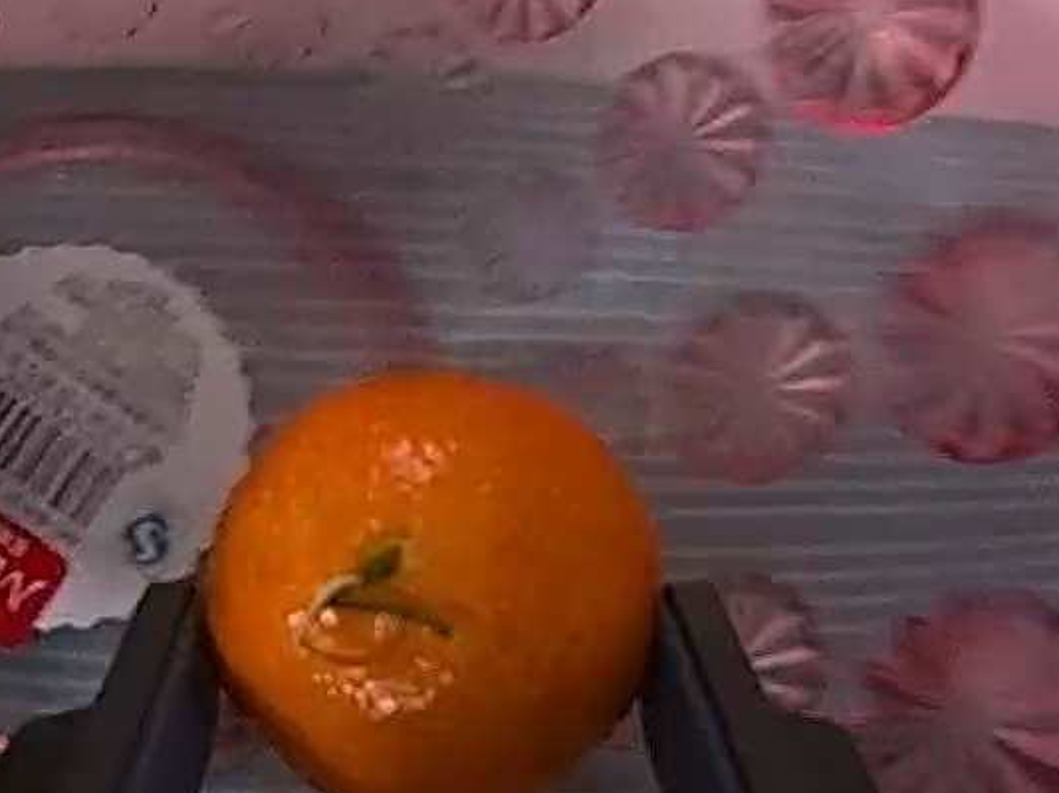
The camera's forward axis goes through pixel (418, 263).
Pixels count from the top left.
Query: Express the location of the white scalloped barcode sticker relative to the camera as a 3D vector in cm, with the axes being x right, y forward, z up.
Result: (-4.9, 15.9, -1.5)
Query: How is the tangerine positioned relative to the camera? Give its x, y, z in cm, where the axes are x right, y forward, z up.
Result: (0.0, 10.7, -2.6)
